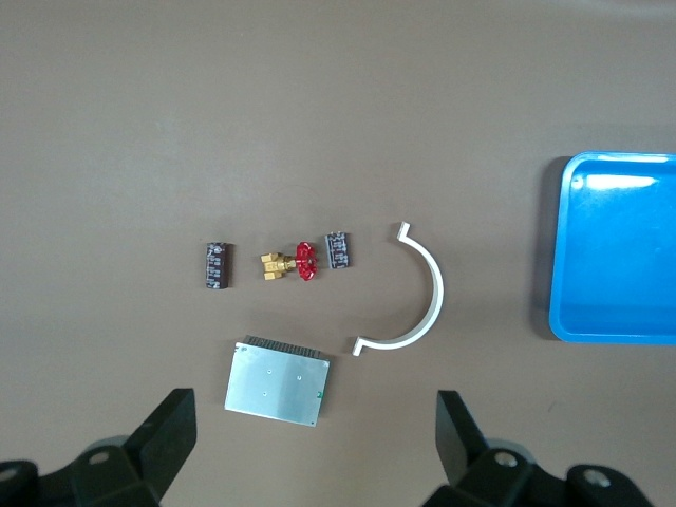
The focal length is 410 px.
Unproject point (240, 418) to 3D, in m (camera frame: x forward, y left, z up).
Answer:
(0.604, 0.150, -0.238)

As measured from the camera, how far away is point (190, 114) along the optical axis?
21.81 inches

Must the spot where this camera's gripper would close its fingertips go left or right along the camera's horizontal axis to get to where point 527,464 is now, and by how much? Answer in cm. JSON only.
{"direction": "right", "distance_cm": 5.8}

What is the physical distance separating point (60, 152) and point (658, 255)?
854 mm

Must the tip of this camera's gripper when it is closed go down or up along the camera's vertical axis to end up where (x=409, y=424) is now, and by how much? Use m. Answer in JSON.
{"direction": "down", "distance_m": 0.186}

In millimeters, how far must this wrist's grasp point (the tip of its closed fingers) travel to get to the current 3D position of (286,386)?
418

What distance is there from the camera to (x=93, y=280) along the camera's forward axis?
57.7 cm

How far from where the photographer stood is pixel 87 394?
0.595 metres

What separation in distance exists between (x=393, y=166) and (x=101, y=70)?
1.358 feet

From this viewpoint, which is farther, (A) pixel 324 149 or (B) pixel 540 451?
(B) pixel 540 451

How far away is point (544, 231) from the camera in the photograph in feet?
1.906

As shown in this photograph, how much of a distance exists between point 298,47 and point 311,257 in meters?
0.283

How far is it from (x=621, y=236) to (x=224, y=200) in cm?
56.6

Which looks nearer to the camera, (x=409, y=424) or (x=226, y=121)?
(x=226, y=121)

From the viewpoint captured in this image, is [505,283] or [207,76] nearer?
[207,76]

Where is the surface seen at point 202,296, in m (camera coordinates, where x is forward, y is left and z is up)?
(0.584, 0.199, -0.055)

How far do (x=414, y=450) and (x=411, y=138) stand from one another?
1.501 ft

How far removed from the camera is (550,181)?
1.881ft

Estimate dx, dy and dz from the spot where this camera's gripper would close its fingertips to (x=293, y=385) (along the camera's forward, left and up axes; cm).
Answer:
(39.7, 5.6, -11.2)

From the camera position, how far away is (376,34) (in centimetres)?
54.8

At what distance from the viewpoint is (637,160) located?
0.538 m

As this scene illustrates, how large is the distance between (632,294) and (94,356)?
2.580 feet

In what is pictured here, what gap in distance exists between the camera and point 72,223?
56.7 cm

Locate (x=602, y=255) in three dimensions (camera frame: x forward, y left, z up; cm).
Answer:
(58.4, -37.5, 0.4)

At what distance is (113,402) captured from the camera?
597 millimetres
